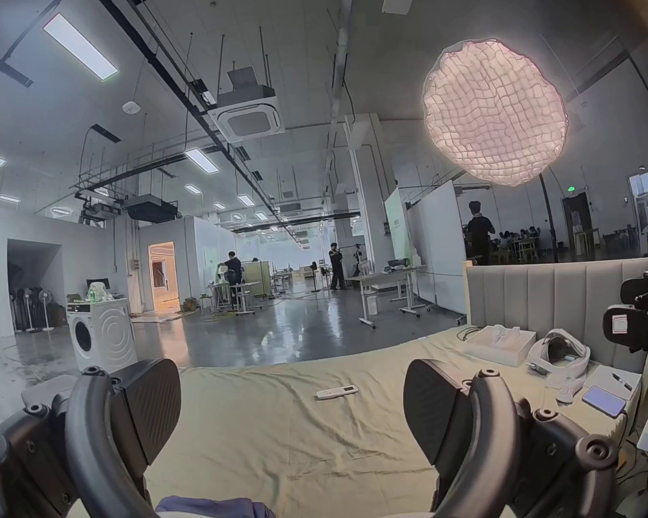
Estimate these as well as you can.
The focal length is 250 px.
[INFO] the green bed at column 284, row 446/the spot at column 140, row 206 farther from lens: The spot at column 140, row 206.
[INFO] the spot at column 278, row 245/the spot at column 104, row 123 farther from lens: The spot at column 278, row 245.
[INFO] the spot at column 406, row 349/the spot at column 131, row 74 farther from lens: The spot at column 131, row 74.
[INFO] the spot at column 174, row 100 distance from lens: 4.10 metres.
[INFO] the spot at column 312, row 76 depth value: 4.59 metres.
